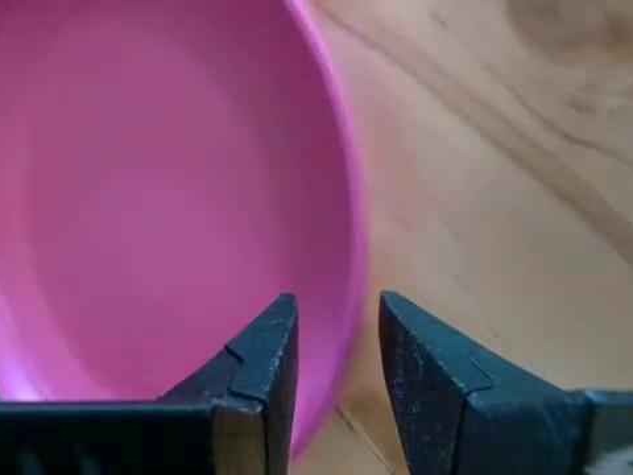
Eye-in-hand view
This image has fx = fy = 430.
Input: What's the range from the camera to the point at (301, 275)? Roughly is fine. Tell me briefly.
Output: Roughly 128mm.
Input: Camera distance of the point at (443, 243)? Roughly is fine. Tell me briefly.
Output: Close to 115mm.
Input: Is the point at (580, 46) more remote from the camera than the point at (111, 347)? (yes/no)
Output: No
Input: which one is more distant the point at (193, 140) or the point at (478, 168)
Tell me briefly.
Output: The point at (193, 140) is further.
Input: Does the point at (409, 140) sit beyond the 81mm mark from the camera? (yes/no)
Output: Yes
